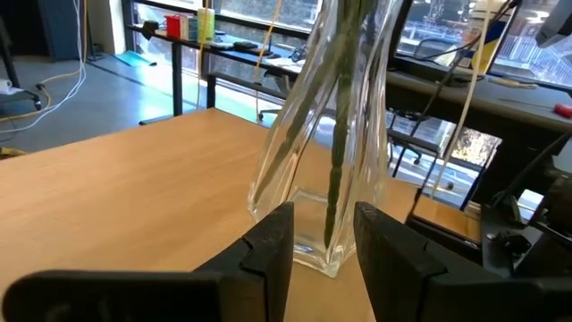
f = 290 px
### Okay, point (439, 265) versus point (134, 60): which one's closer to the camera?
point (439, 265)

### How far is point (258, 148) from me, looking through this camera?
0.22 m

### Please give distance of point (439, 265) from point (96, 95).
3.22 m

